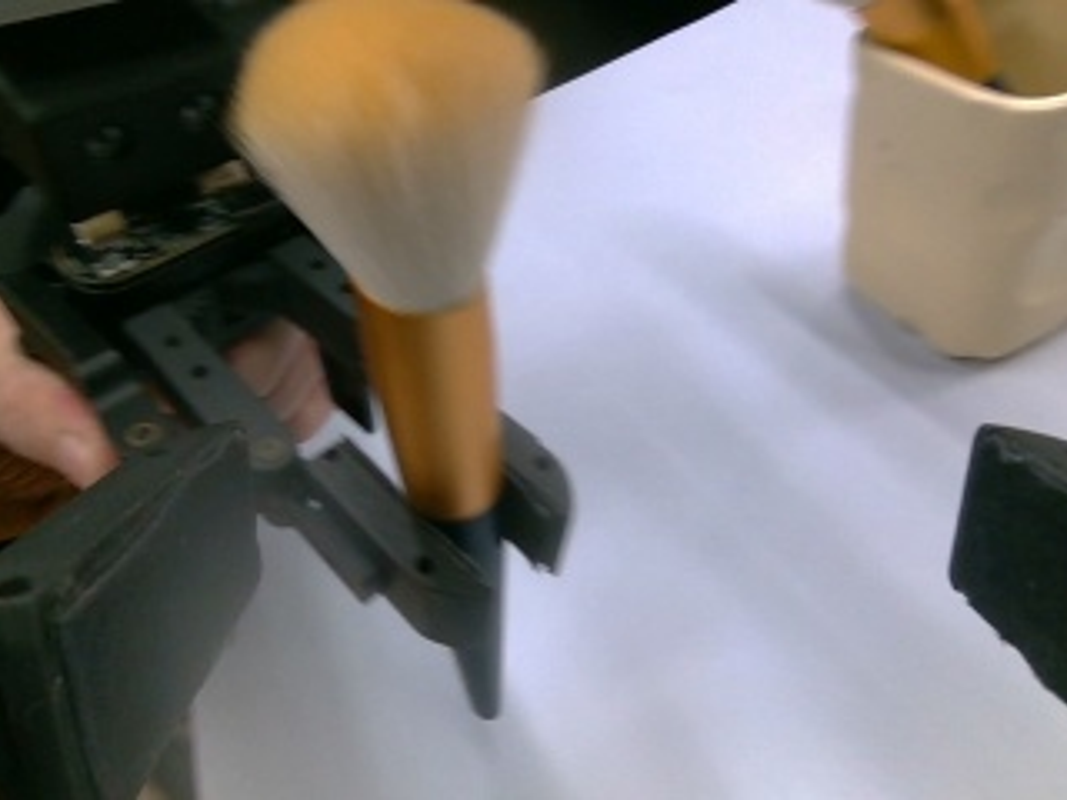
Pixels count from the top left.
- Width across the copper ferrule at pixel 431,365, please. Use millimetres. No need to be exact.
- 17 mm
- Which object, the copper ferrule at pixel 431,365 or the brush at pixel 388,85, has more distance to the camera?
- the copper ferrule
